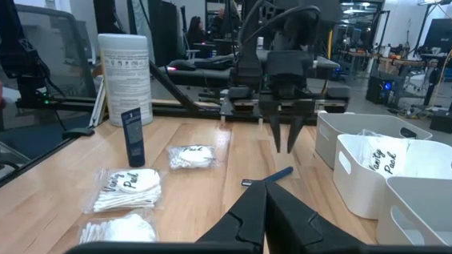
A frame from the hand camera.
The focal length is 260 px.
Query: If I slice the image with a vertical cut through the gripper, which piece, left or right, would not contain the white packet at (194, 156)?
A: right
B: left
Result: A
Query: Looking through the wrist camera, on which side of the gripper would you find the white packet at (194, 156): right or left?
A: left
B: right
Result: A
